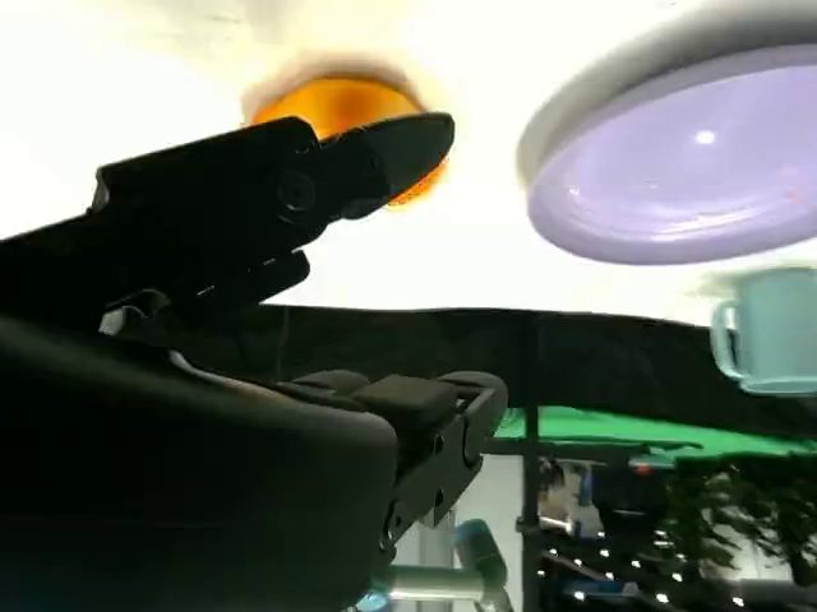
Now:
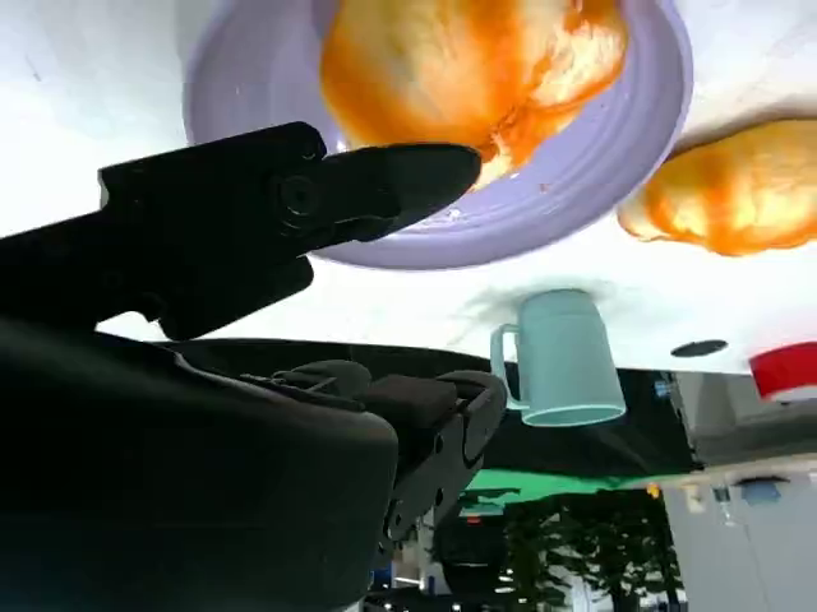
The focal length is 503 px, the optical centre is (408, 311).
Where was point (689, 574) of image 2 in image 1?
out of view
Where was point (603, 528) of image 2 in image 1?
[781, 493]
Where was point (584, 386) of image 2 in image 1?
[810, 360]
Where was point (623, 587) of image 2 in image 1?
[804, 557]
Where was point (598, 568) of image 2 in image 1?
[773, 533]
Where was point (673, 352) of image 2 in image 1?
out of view
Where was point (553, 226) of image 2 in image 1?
[800, 228]
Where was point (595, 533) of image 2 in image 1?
[771, 497]
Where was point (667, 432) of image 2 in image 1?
out of view
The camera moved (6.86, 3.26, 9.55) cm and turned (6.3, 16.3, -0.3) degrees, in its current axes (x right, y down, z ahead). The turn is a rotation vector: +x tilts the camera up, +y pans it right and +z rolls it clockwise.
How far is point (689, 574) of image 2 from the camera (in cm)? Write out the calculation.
Same point in image 1: out of view, so can't triangulate
Depth ≈ 217.5 cm
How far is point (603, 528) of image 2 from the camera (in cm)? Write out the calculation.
Same point in image 1: (781, 493)
Lens distortion: small
Corrected for the turn = (781, 493) rotated by (-6.3, -16.3, 0.3) degrees = (603, 527)
Parallax in y = 527 − 528 = -1 px, too small to triangulate
Depth ≈ 383.9 cm
